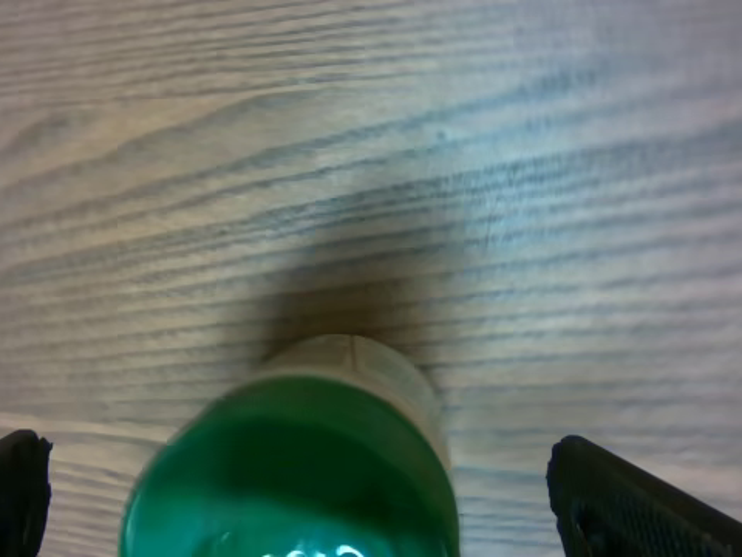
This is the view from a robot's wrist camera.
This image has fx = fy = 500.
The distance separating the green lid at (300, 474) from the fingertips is 1 cm.
